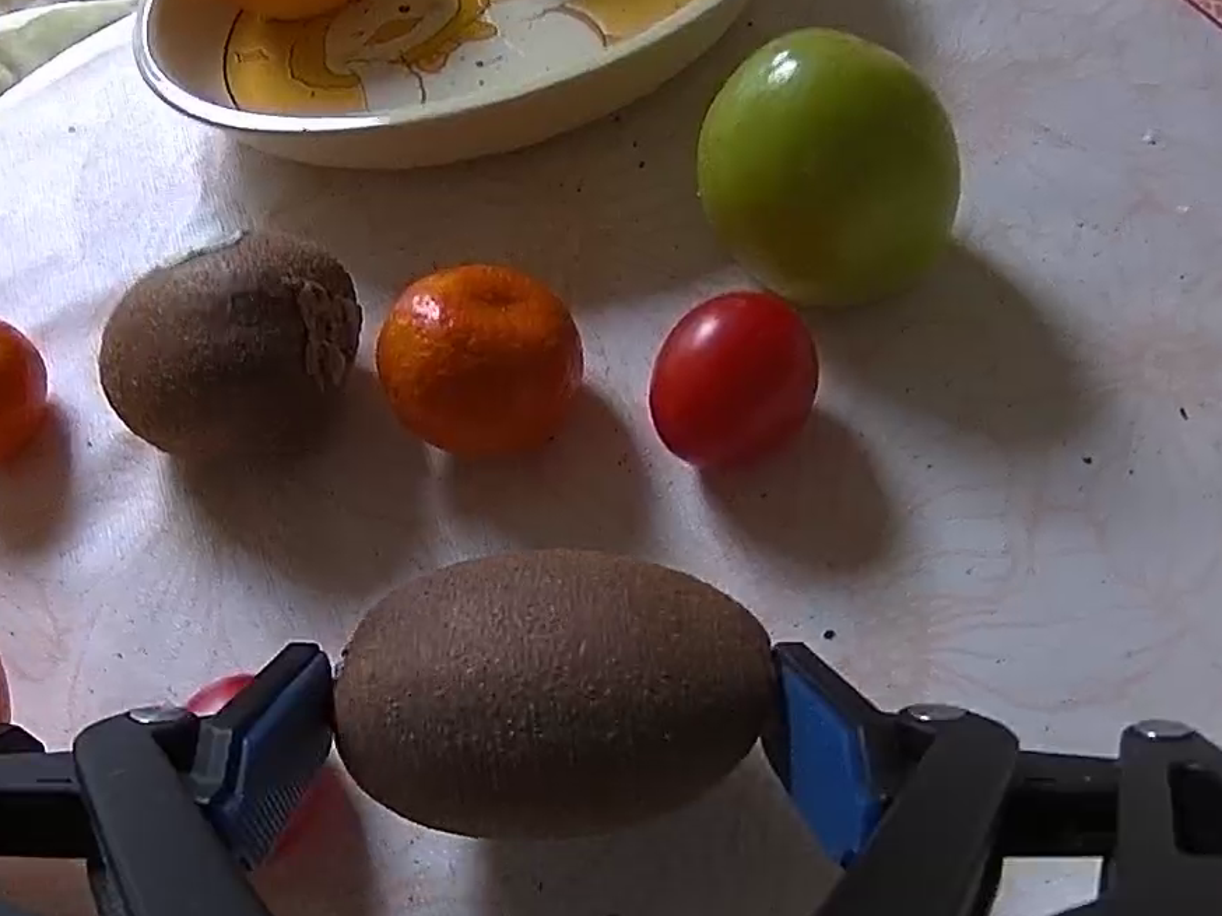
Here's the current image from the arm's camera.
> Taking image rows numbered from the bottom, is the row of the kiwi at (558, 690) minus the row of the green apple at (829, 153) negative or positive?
negative
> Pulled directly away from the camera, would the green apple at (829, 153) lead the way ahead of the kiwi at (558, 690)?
yes
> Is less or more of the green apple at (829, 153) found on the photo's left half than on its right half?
less
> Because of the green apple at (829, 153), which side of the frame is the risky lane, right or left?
right
